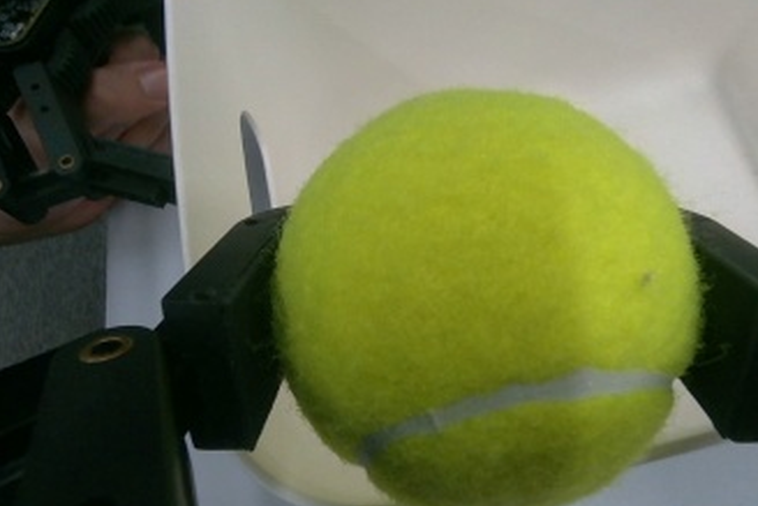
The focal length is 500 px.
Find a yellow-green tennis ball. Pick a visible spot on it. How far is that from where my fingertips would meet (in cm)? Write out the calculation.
Where the fingertips would meet: pixel (473, 278), depth: about 11.2 cm
Yellow-green tennis ball: pixel (486, 287), depth: about 6.3 cm
Forward = object depth - fingertip depth = 6.3 - 11.2 = -4.9 cm
Right of the fingertips: about -0.2 cm
Down from the fingertips: about -0.2 cm
Distance = sqrt(forward^2 + right^2 + down^2) = sqrt((-4.9)^2 + (-0.2)^2 + (-0.2)^2) = 4.9 cm
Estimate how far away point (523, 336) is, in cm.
6.3
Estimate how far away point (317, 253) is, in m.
0.07
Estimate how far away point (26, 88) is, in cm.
17.0
